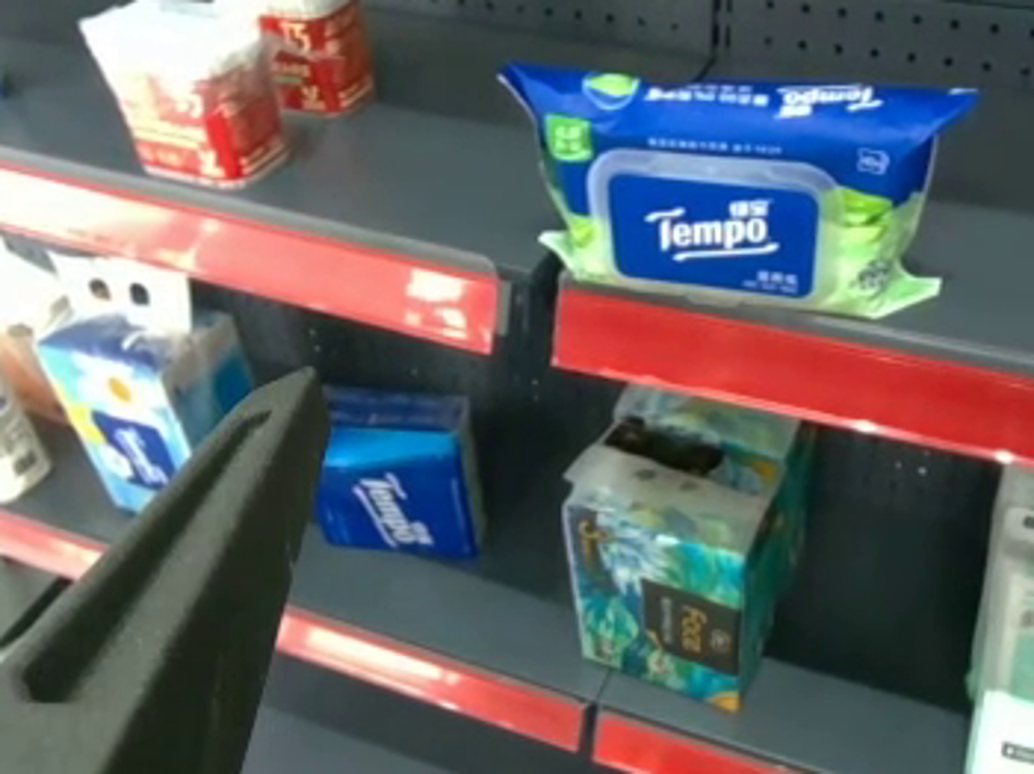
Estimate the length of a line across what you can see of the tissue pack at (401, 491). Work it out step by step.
Real size ≈ 13.1 cm
Edge pixels: (397, 547), (409, 394)
Size in pixels = √((409 − 397)² + (547 − 394)²) = 153 px
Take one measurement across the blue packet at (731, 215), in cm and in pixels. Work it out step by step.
Real size ≈ 9.5 cm
Edge pixels: (727, 298), (740, 80)
Size in pixels = √((740 − 727)² + (298 − 80)²) = 218 px
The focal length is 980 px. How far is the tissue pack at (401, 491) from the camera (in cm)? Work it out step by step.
Depth = focal length × real size ÷ size in pixels = 980 × 13.1 ÷ 153 = 83.9 cm
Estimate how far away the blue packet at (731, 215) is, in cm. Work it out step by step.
Depth = focal length × real size ÷ size in pixels = 980 × 9.5 ÷ 218 = 42.7 cm
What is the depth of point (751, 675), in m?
0.745
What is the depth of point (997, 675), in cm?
68.8
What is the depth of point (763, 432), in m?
0.690
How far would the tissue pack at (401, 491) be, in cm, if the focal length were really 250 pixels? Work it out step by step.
Depth = focal length × real size ÷ size in pixels = 250 × 13.1 ÷ 153 = 21.4 cm
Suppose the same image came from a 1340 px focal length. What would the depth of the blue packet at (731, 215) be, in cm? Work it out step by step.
Depth = focal length × real size ÷ size in pixels = 1340 × 9.5 ÷ 218 = 58.4 cm
